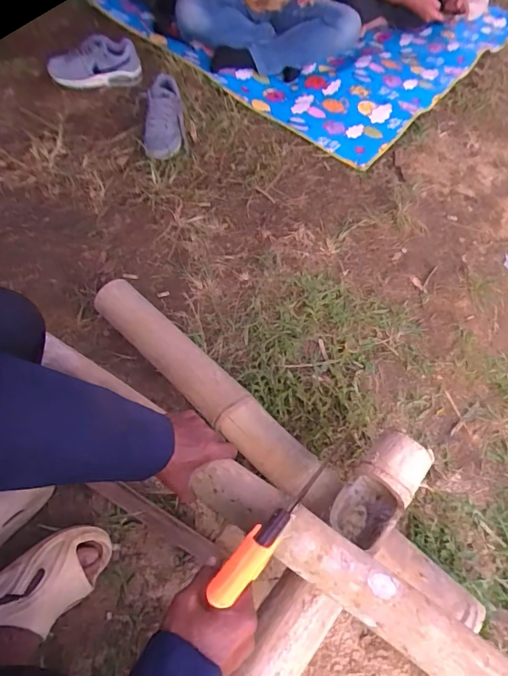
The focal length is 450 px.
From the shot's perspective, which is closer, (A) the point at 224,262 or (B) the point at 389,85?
(A) the point at 224,262

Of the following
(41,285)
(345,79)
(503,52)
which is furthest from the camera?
(503,52)

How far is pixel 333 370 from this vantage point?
0.972 meters

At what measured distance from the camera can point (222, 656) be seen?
381mm

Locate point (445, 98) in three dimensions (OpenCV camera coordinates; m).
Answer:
(0.648, -0.809, 1.531)

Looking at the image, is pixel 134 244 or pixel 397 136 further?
pixel 397 136

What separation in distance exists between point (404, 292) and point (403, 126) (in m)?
0.667

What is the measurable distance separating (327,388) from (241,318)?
0.246 m

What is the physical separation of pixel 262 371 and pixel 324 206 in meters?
0.573

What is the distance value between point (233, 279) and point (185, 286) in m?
0.115

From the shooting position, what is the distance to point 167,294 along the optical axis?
3.372ft

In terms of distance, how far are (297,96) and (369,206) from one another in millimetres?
636

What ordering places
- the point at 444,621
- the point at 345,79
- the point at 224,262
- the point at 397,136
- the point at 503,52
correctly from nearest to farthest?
the point at 444,621 < the point at 224,262 < the point at 397,136 < the point at 345,79 < the point at 503,52

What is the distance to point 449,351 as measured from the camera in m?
1.038

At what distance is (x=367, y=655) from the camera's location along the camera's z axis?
69.9 cm

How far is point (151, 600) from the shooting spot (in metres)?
0.708

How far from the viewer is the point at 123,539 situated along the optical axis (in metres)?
0.749

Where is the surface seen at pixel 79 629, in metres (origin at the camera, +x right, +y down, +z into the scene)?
(-0.257, 0.431, 0.668)

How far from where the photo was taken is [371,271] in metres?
1.142

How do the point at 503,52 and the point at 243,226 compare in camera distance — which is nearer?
the point at 243,226

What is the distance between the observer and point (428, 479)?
85.2cm

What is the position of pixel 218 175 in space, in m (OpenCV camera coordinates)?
(-0.104, -0.473, 1.316)

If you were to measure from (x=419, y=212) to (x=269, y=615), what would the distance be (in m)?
1.041
